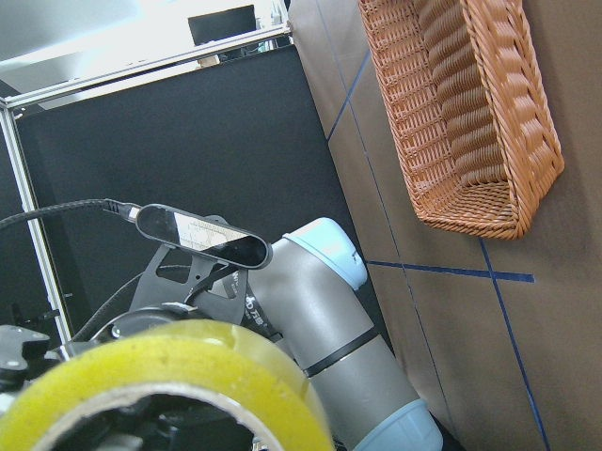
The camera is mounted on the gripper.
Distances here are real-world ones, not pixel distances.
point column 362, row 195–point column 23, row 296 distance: 1.0 m
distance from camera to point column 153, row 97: 1.4 m
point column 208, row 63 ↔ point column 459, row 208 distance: 1.1 m
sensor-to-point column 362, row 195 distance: 1.1 m
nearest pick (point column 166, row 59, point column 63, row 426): point column 63, row 426
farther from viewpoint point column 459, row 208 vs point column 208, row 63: point column 208, row 63
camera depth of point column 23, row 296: 1.3 m
